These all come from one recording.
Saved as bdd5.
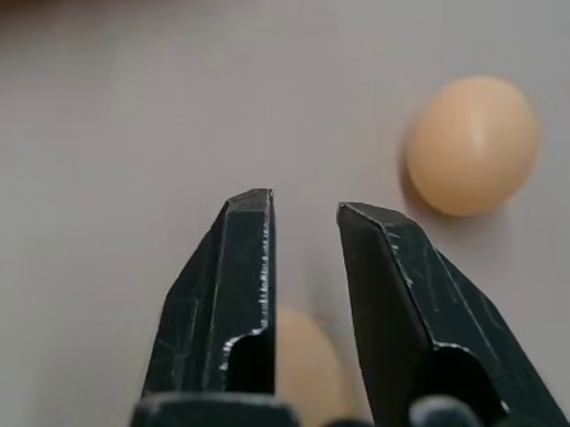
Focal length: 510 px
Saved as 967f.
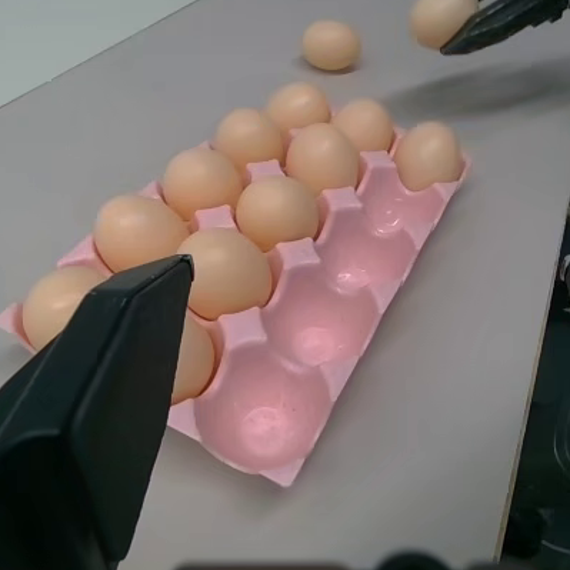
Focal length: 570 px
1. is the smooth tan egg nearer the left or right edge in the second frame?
Right.
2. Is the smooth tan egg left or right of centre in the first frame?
Right.
